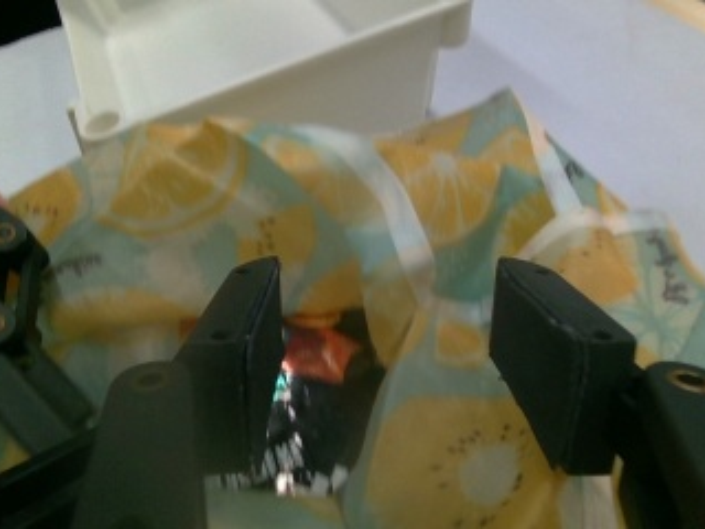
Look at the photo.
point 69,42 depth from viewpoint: 34 cm
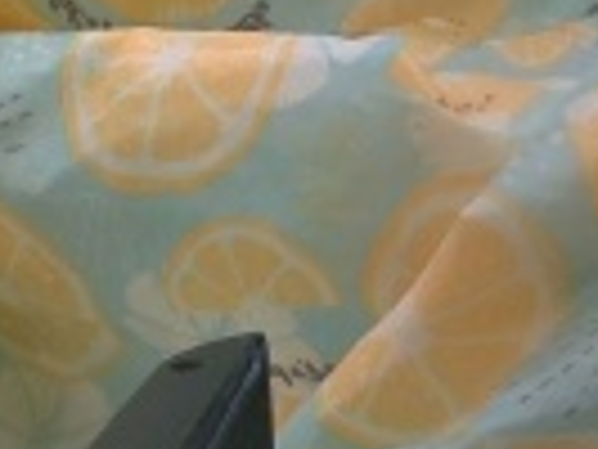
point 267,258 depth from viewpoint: 17 cm
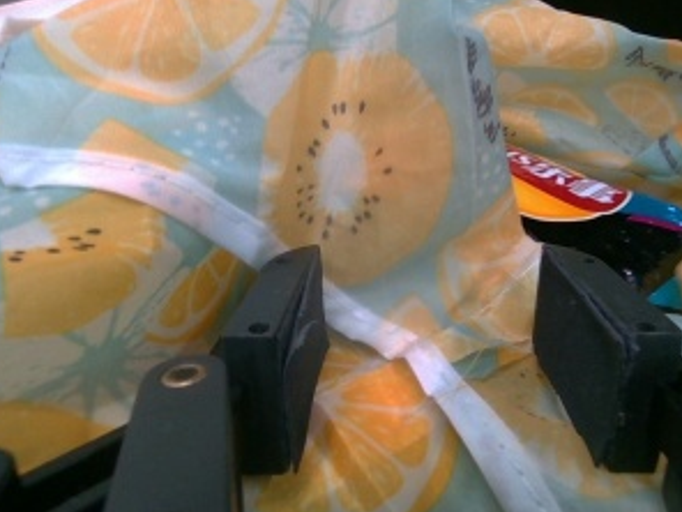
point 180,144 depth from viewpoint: 10 cm
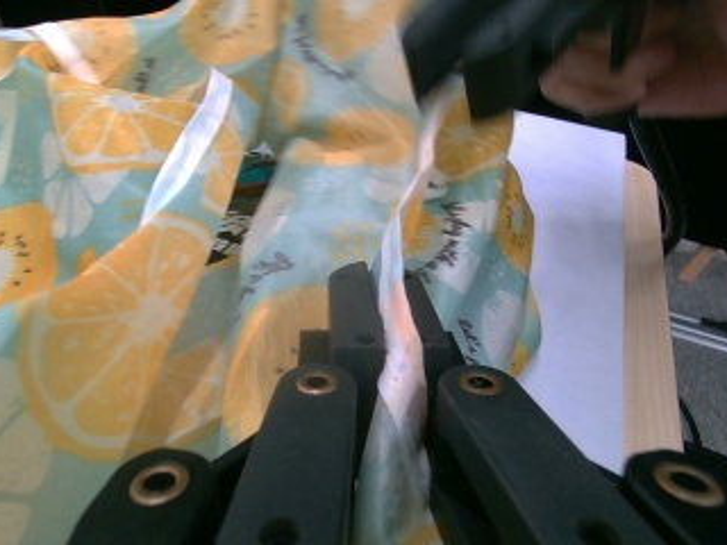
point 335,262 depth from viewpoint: 14 cm
